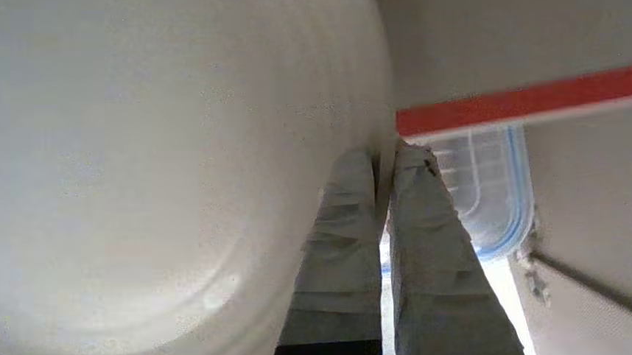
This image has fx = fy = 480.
- the surface at (535, 255) distance from viewpoint: 431 mm.
- sensor-to-surface at (418, 90) distance: 151 mm.
- closest to lens, the surface at (230, 87) or the surface at (625, 142): The surface at (230, 87).
- depth reading for the surface at (317, 116): 153 mm.
- the surface at (269, 243) z distance from camera: 167 mm.
